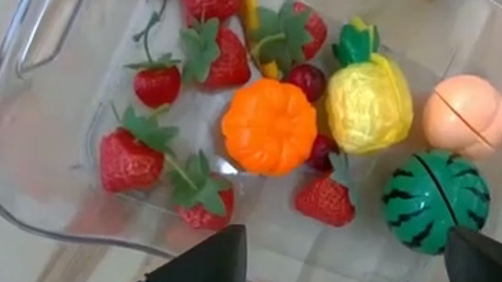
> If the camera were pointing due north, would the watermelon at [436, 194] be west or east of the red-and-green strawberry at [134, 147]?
East.
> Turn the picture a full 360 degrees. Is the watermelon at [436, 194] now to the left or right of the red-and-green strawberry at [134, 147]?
Right.
